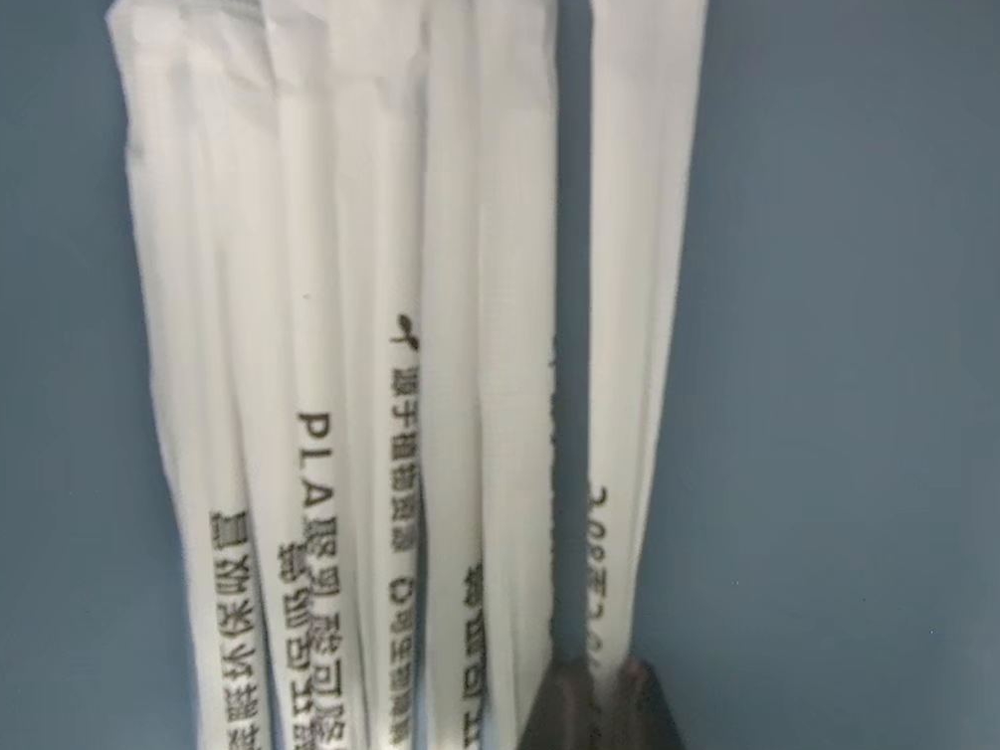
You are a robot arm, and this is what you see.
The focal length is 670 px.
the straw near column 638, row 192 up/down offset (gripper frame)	6.4cm up
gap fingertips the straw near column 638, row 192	6.6cm
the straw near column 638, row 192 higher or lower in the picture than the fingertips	higher
